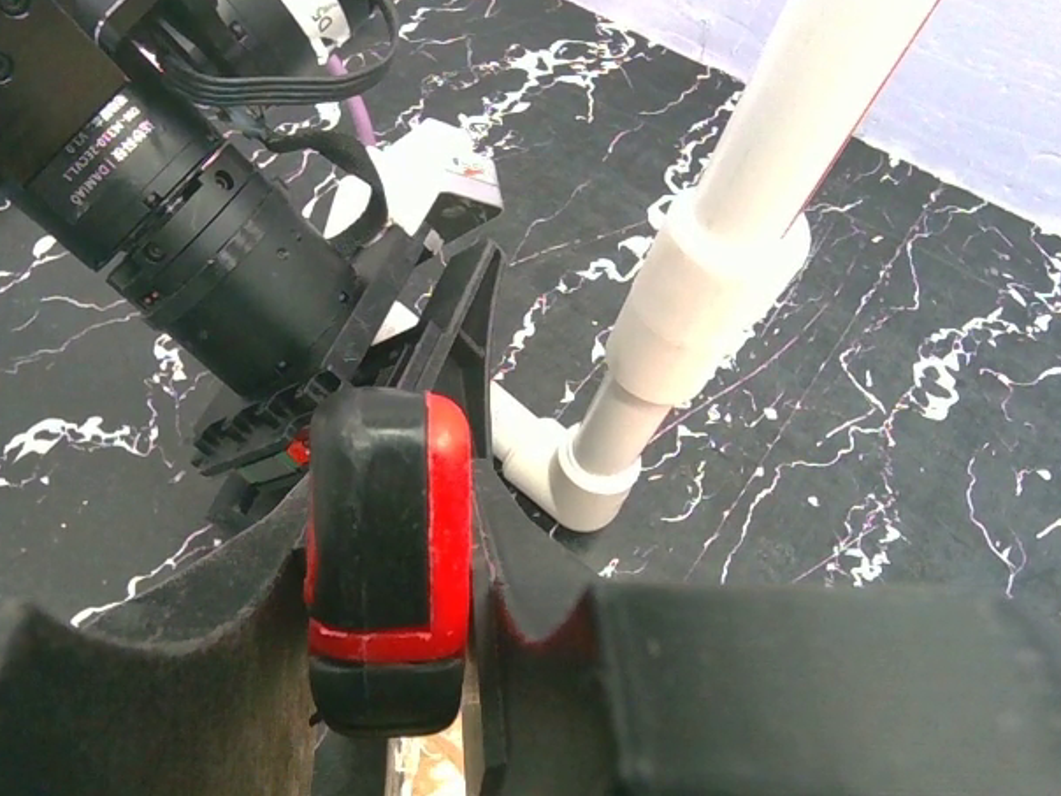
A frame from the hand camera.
1. will need to grip the red-and-black utility knife at (392, 434), how wide is it
2.0 centimeters
2. How much does the red-and-black utility knife at (392, 434) measure along its longest side?
A: 4.3 centimeters
B: 2.3 centimeters
C: 1.2 centimeters
D: 0.6 centimeters
A
